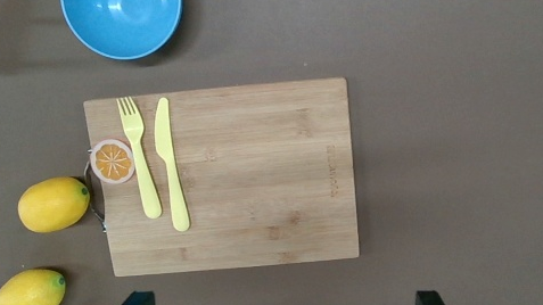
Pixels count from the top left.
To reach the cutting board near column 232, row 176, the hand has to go left.
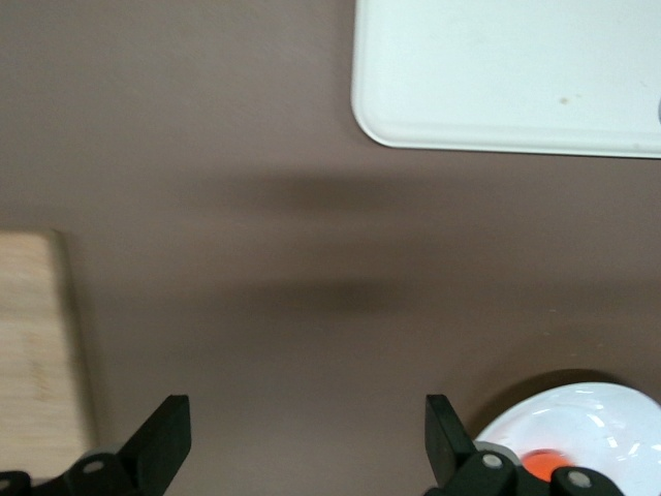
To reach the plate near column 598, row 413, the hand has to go right.
